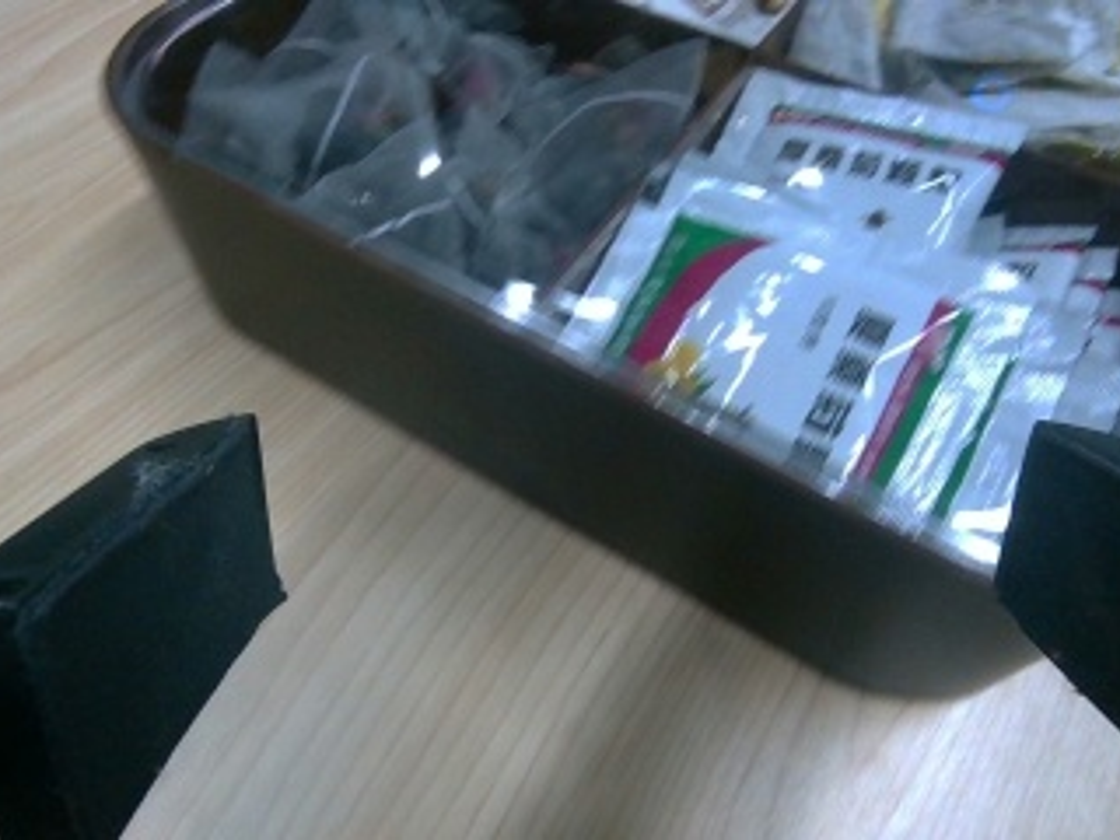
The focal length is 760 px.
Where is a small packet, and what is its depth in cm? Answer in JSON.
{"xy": [894, 162], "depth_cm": 18.1}
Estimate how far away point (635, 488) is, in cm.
15.2
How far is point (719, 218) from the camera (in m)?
0.166
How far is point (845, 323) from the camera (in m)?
0.148
